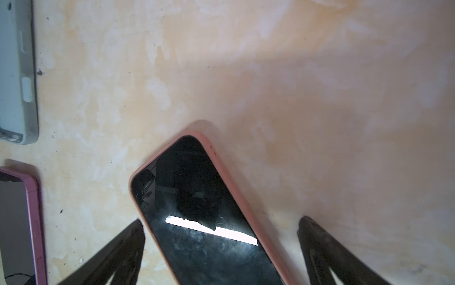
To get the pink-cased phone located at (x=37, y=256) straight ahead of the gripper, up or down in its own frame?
Go down.

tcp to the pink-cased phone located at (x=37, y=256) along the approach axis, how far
It's 40 millimetres.

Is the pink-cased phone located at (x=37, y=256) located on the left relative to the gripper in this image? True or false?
true

